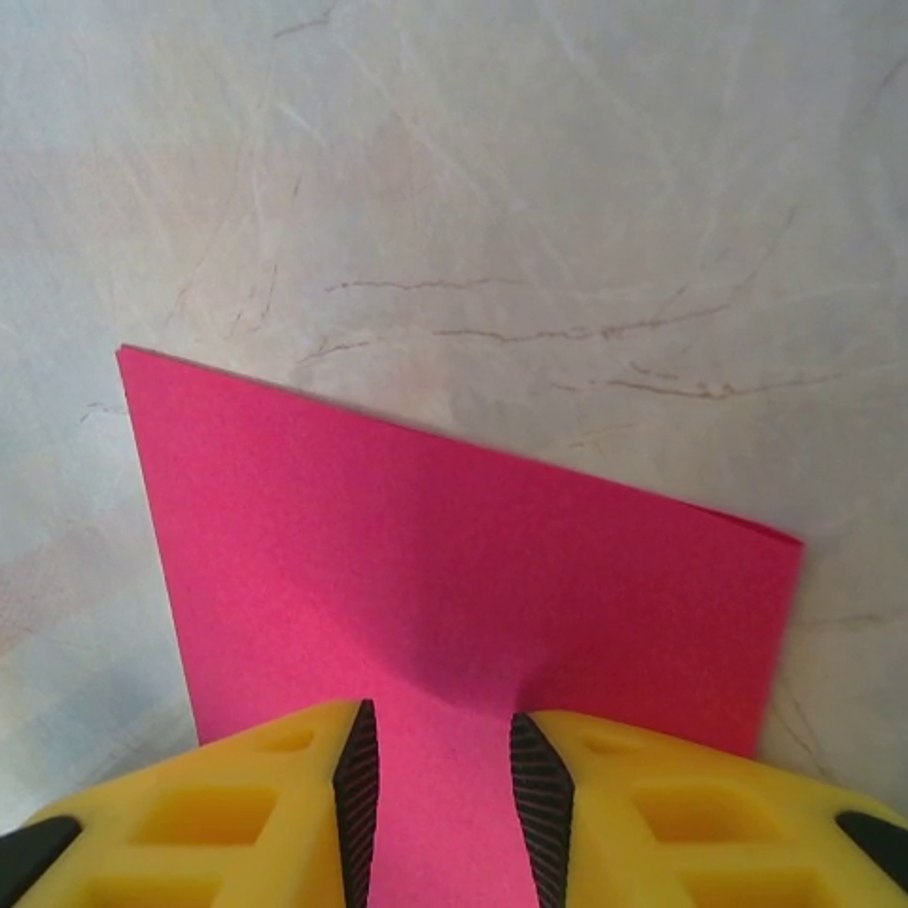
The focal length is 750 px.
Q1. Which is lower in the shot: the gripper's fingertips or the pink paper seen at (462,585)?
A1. The gripper's fingertips.

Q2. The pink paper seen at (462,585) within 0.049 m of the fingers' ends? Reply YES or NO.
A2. YES.

